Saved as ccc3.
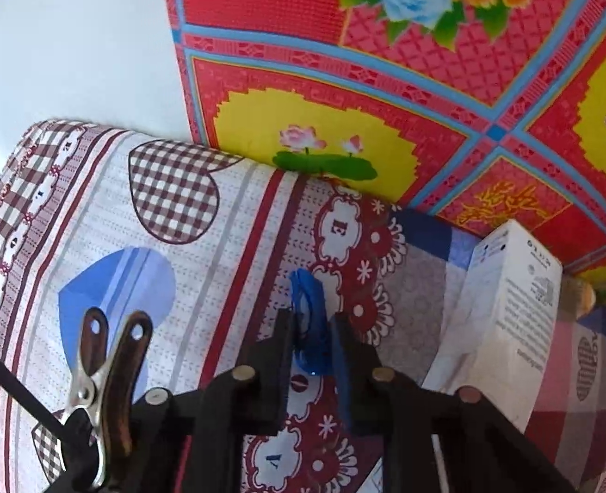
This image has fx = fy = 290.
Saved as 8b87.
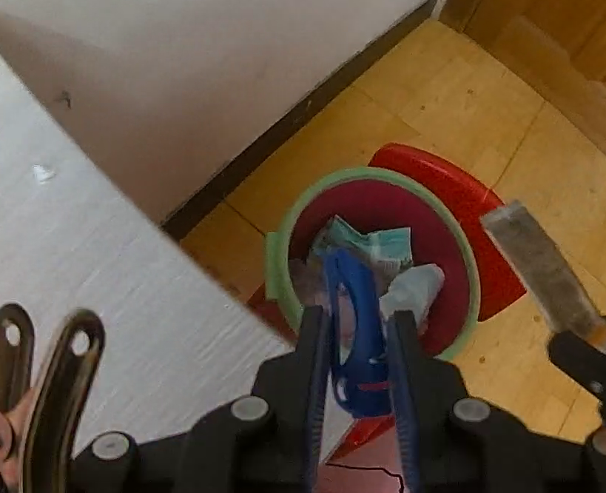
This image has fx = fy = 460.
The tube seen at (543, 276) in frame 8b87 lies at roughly 20.0 centimetres from the camera.
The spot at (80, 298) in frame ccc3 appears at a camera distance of 11.4 centimetres.
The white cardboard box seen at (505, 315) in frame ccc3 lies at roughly 9.9 centimetres from the camera.
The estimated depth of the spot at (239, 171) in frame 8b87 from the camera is 98.7 centimetres.
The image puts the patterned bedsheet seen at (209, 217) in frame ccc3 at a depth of 13.9 centimetres.
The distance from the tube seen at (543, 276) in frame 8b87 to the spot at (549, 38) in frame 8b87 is 127.0 centimetres.
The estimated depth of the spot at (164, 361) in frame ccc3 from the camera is 11.1 centimetres.
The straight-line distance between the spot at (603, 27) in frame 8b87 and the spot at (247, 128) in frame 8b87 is 101.5 centimetres.
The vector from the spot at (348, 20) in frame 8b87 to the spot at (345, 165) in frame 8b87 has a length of 35.1 centimetres.
